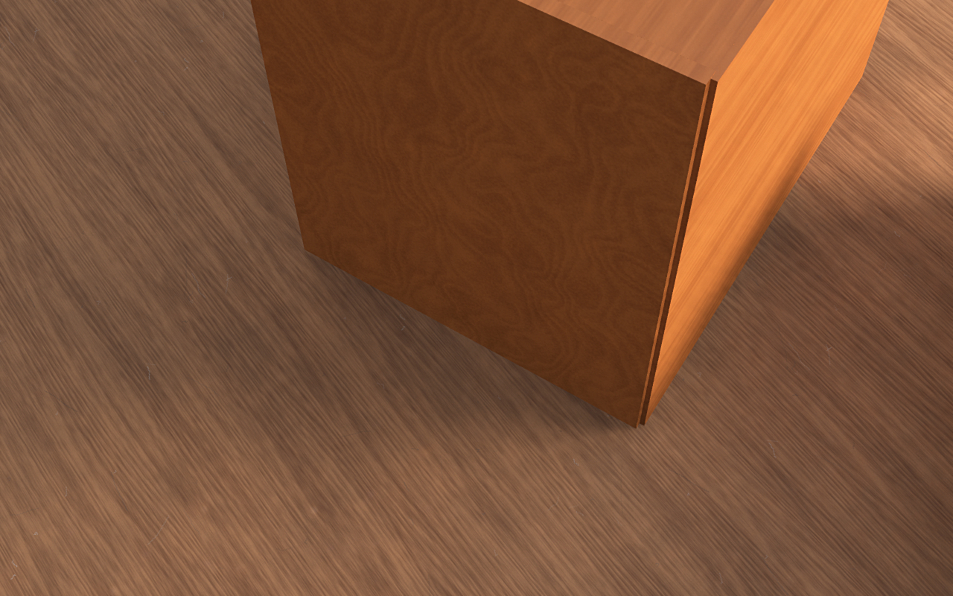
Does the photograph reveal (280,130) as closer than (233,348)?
Yes

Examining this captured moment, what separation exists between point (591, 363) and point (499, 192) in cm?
14.8

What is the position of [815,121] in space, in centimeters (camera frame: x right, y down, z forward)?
(23.3, -12.1, 91.6)

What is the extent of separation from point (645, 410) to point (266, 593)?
0.263m

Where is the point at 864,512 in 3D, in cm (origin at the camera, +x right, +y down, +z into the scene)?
(24.4, 13.4, 83.7)

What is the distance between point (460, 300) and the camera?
87.1cm

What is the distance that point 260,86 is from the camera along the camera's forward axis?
1.028m

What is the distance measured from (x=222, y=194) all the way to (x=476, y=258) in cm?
24.9

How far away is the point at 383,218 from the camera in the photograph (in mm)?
845

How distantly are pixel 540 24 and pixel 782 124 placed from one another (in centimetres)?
23.7

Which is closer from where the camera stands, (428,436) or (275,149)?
(428,436)

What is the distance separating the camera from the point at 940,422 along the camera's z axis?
0.870 metres

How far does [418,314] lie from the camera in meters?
0.918

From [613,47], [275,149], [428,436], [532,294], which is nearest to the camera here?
[613,47]

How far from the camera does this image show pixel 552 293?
0.796 m

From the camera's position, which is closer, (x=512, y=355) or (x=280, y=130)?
(x=280, y=130)

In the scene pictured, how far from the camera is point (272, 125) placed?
1007 millimetres

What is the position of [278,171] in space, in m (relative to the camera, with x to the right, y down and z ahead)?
(-0.146, -0.093, 0.984)

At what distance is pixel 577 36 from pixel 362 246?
0.323 meters

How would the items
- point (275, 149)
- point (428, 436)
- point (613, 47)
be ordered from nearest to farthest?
point (613, 47) → point (428, 436) → point (275, 149)

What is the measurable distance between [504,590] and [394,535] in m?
0.077

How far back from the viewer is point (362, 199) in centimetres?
84.0

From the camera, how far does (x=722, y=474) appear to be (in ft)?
2.796
